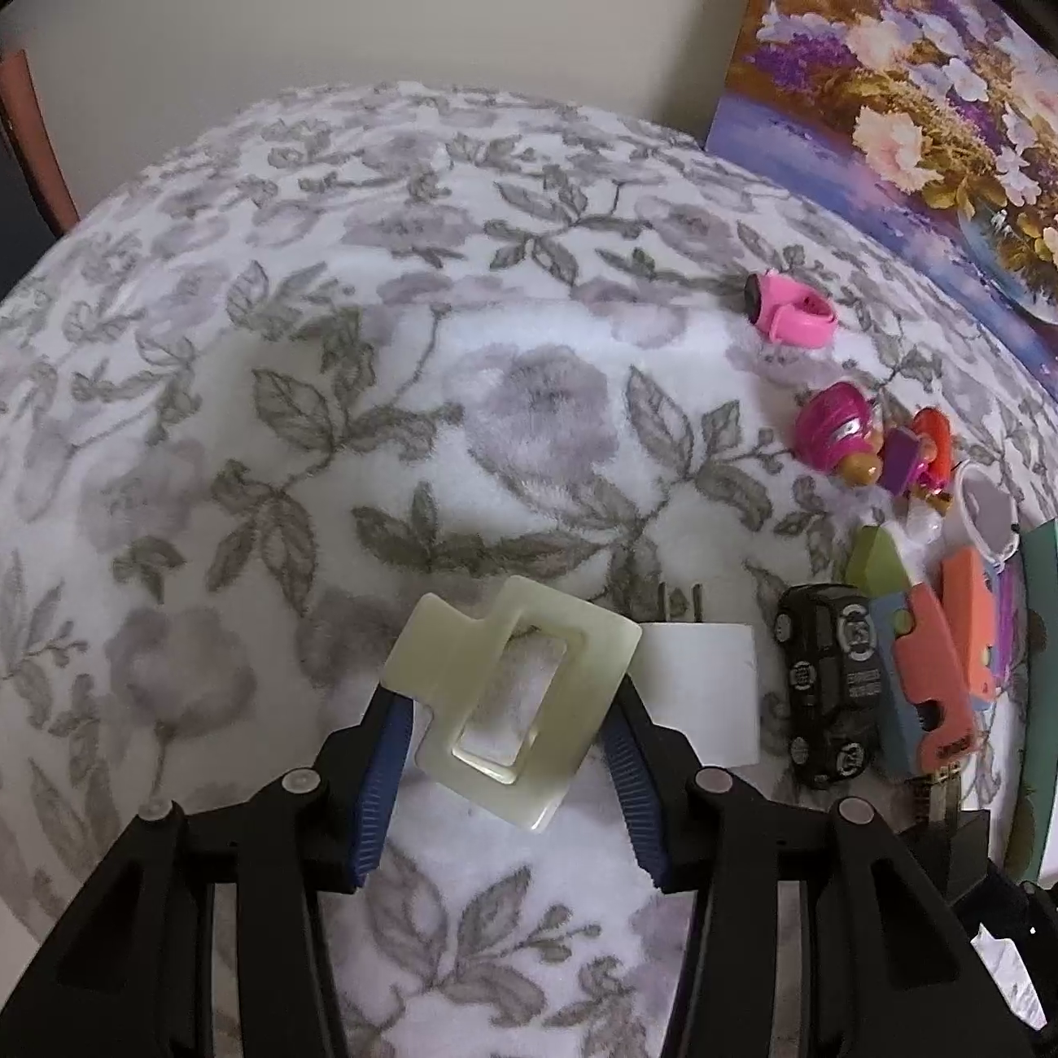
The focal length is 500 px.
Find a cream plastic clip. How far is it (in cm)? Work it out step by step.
Pixel: (442, 662)
Opposite edges: (445, 786), (549, 587)
Apparent size = √((549 - 445)² + (786 - 587)²) = 225 px
Actual size ≈ 5.0 cm
Depth = focal length · actual size / apparent size = 500 · 5.0 / 225 = 11.1 cm
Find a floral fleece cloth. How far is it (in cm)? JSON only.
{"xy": [378, 347], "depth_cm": 18.9}
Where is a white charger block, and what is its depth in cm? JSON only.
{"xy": [695, 674], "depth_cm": 12.7}
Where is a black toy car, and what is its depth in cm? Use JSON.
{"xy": [826, 633], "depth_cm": 13.5}
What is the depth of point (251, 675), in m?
0.144
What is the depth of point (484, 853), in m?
0.130
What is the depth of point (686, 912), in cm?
12.3
